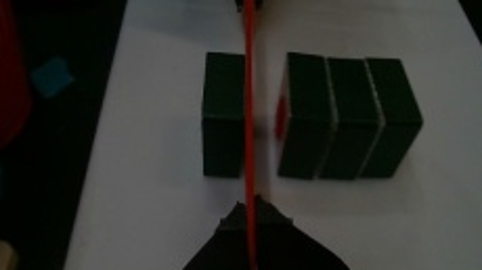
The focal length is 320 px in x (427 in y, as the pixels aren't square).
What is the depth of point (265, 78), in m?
0.200
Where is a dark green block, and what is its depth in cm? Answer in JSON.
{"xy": [223, 107], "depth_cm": 14.0}
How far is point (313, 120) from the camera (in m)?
0.141
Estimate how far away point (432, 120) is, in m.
0.194
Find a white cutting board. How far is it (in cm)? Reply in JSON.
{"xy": [426, 243], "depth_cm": 15.7}
